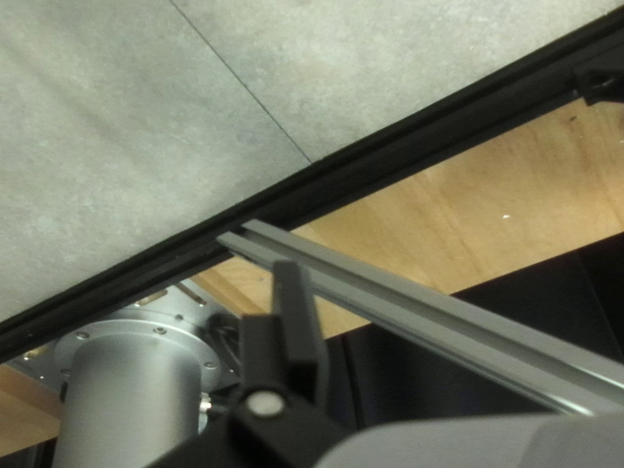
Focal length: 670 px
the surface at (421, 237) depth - 40 cm
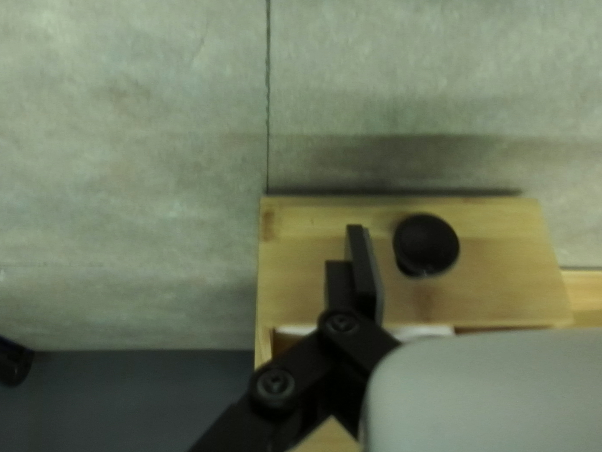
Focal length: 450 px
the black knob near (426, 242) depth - 21 cm
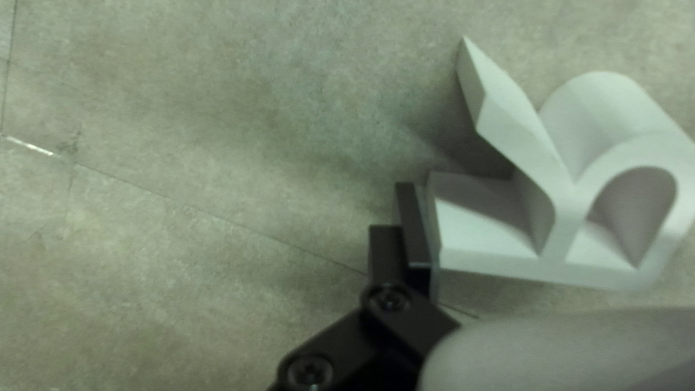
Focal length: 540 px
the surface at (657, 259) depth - 15 cm
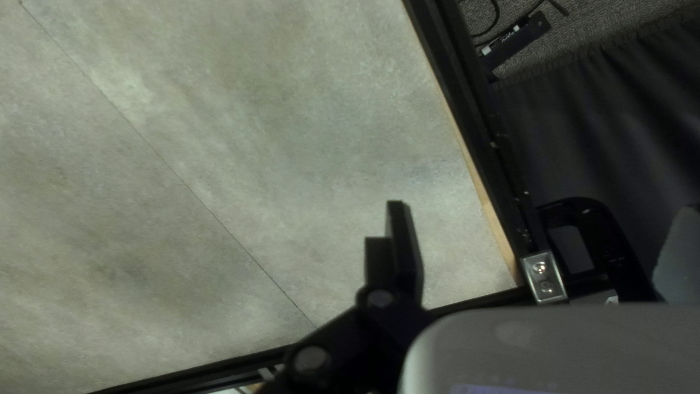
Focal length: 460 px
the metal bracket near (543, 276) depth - 29 cm
